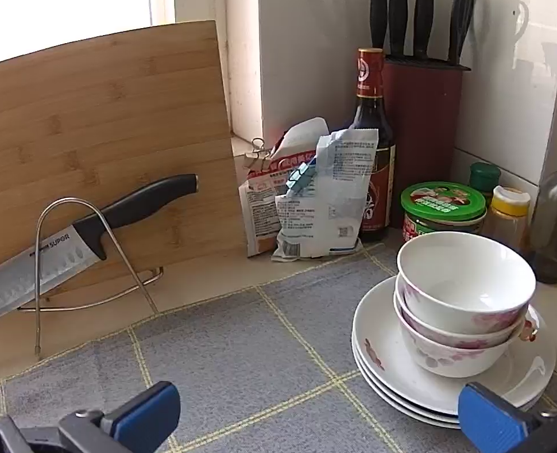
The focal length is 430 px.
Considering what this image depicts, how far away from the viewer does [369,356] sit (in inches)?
12.40

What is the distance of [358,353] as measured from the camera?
0.321 meters

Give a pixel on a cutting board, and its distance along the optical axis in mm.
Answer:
[72, 152], 383 mm

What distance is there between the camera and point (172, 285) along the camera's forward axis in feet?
1.561

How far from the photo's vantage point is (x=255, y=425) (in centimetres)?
29.9

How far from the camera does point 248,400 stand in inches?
12.70

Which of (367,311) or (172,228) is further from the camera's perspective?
(172,228)

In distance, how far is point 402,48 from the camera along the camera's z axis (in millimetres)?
537

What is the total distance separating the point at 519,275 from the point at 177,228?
12.53 inches

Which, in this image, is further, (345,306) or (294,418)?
(345,306)

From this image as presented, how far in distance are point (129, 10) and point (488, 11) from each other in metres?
0.504

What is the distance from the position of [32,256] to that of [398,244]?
42.6 cm

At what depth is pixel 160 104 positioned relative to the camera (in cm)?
41.1

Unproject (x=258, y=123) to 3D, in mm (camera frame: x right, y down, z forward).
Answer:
(-27, -135, 550)

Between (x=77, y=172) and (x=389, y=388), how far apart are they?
1.118 ft

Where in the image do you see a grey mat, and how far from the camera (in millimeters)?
(233, 376), 348 millimeters

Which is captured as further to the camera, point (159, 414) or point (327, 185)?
point (327, 185)

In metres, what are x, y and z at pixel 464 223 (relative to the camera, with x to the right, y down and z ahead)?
(0.204, -0.007, 0.441)

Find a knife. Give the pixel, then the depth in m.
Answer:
(78, 246), 0.380 m

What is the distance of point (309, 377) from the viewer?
13.48 inches
